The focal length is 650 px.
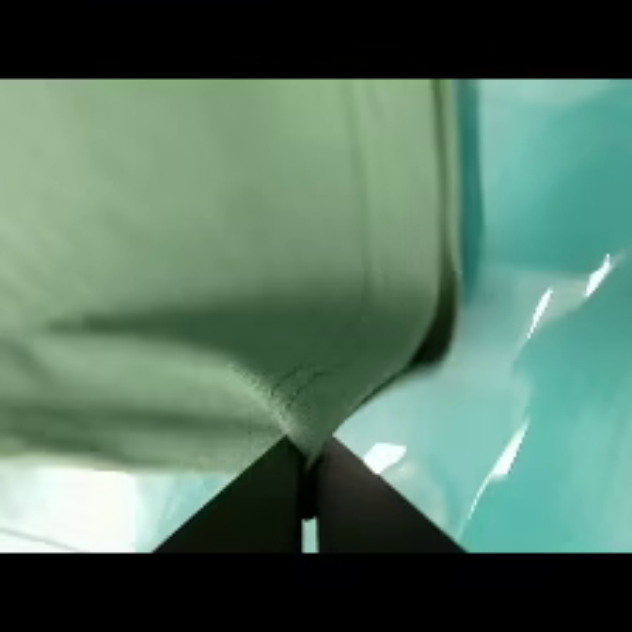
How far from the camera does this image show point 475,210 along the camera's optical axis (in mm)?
189

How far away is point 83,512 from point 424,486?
211 millimetres

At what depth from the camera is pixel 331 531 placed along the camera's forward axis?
117 millimetres

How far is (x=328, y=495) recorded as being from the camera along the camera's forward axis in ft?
0.418

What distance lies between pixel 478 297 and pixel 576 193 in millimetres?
44

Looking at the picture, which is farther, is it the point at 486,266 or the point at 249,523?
the point at 486,266

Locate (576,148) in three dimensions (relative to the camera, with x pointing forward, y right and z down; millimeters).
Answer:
(166, 77, -52)

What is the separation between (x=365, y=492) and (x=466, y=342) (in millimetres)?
106

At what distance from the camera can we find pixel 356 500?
0.398 feet

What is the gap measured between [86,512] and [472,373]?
0.248m

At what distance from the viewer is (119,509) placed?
0.357 metres

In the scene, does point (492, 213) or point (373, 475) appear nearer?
point (373, 475)

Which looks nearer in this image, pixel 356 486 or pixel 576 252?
pixel 356 486

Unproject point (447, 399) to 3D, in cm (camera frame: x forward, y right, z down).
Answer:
(23.0, 6.2, 1.7)

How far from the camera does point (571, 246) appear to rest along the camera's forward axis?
18.0 centimetres

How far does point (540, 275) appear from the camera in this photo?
0.189 m

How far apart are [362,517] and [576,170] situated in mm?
113

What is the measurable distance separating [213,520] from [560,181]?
12.8cm

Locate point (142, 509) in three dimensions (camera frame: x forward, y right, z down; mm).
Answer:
(349, -71, 85)

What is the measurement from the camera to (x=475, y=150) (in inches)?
7.03

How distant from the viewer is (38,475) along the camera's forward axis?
372 millimetres
